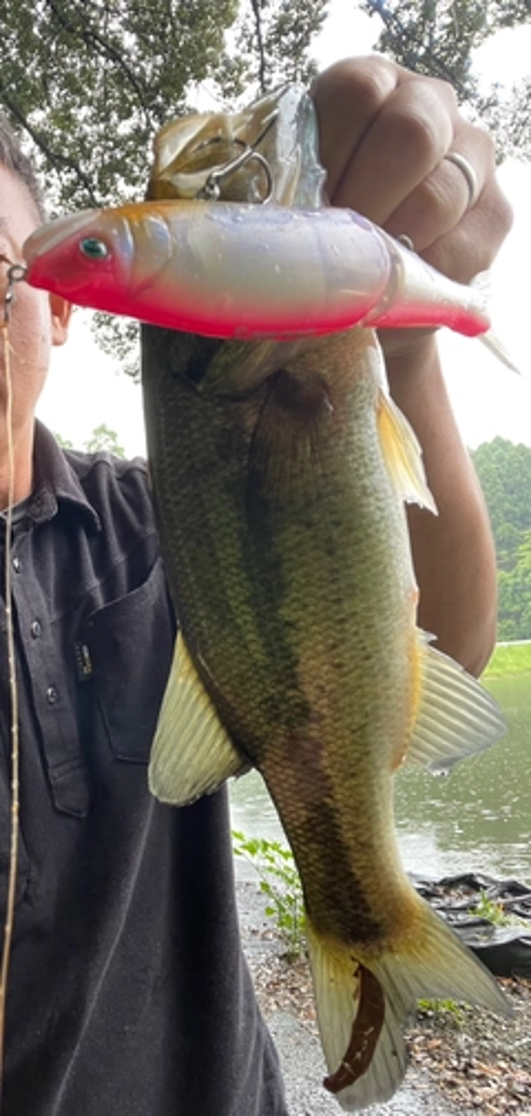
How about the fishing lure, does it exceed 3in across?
no
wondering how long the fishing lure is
Roughly 6in at its longest.
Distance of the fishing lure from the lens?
The camera is 21in from the fishing lure.
